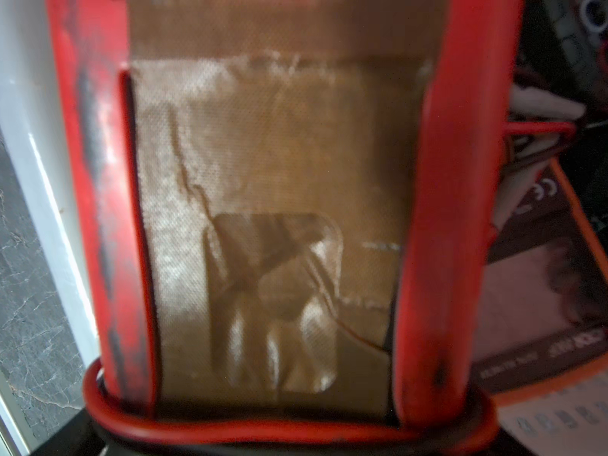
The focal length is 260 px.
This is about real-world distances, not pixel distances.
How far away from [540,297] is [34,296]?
33.1cm

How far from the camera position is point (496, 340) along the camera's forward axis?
109 millimetres

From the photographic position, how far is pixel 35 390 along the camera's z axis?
0.685 feet

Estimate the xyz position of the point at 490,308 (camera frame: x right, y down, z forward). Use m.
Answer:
(0.073, 0.030, 0.110)

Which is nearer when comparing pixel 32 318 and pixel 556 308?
pixel 556 308

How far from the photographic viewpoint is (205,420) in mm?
57

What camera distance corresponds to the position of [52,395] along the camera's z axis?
0.693 feet

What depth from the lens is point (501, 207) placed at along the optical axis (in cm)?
10.5

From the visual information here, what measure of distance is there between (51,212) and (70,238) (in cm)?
1.0

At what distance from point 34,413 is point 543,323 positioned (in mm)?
376

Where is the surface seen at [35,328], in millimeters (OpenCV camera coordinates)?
(-231, 81, 198)

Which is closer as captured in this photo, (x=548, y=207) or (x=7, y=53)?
(x=7, y=53)

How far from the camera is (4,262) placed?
7.31 inches

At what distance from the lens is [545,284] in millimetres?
113

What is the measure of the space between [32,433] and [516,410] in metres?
0.369

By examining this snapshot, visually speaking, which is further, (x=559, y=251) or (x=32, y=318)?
(x=32, y=318)

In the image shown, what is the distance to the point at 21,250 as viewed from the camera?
18.6 centimetres
